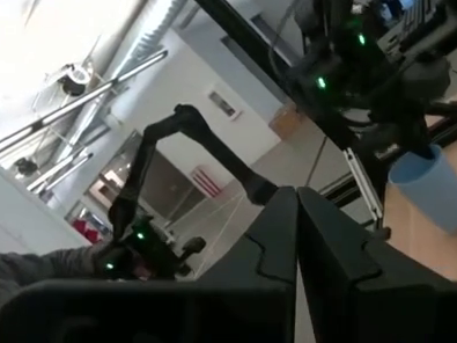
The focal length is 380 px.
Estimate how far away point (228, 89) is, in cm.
561.5
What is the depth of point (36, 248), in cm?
241.5
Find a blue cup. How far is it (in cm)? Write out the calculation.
Location: (425, 179)
Edge pixels: (418, 207), (454, 171)
Span in pixels = √((454 - 418)² + (207 - 171)²) = 51 px
True span ≈ 6.9 cm
Distance = focal length × true span / span in pixels = 380 × 6.9 / 51 = 51.4 cm
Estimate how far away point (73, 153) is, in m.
5.410
